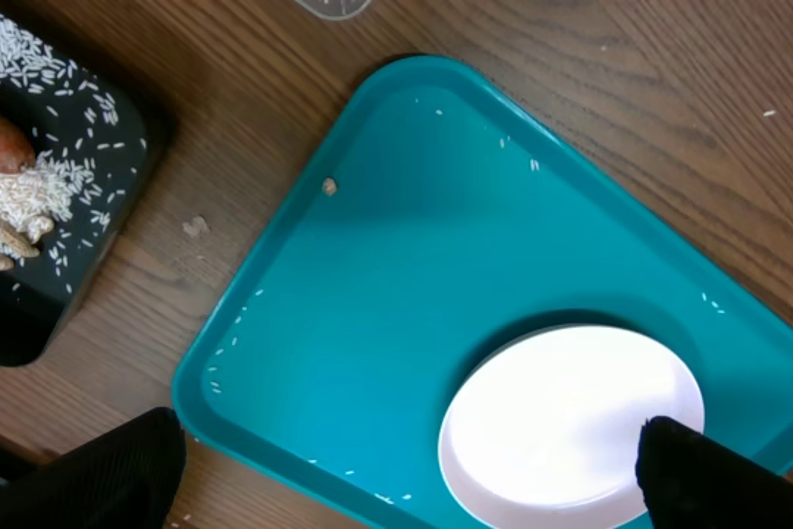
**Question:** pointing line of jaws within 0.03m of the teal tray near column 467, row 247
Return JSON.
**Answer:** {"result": false}

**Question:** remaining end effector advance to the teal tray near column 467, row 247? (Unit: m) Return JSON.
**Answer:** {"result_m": 0.205}

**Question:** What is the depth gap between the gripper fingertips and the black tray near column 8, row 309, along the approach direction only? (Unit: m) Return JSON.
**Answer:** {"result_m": 0.189}

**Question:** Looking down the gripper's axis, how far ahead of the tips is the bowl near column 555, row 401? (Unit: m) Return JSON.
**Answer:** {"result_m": 0.196}

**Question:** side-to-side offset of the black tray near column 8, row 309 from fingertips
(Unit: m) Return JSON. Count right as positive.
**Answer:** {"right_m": -0.260}

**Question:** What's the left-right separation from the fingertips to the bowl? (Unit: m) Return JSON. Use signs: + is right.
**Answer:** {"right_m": 0.104}

